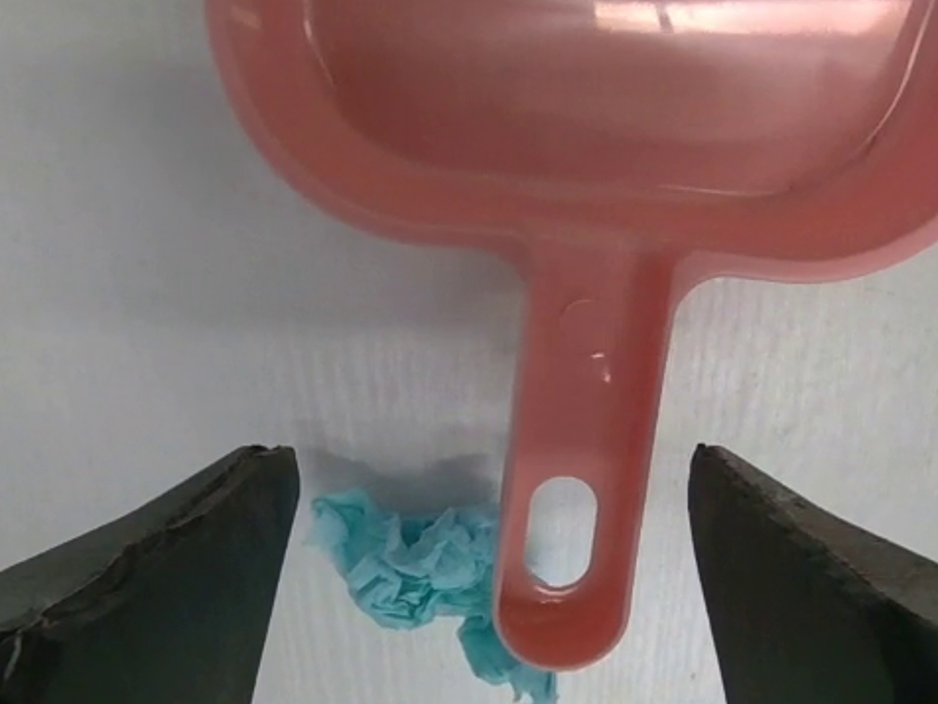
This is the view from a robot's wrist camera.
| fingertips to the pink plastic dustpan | 8.3 cm |
